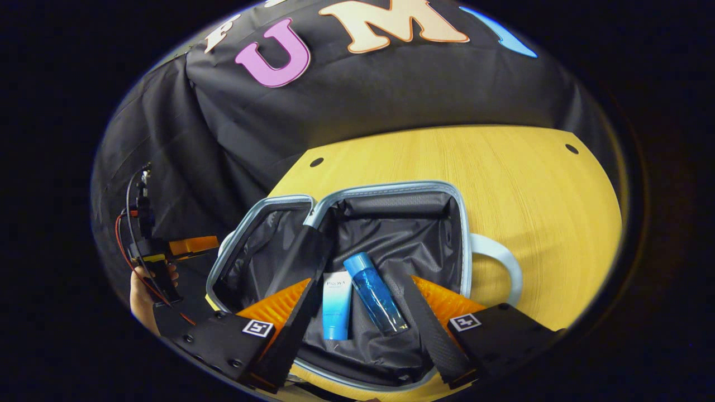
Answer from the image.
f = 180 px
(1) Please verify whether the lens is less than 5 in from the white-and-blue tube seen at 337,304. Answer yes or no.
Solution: No
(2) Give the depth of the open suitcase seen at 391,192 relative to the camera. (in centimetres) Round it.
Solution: 27 cm
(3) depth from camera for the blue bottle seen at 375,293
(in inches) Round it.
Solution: 8 in
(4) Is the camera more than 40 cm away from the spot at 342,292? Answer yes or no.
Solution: No
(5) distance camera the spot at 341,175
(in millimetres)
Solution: 475 mm
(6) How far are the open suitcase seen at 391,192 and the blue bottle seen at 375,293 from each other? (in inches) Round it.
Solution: 6 in
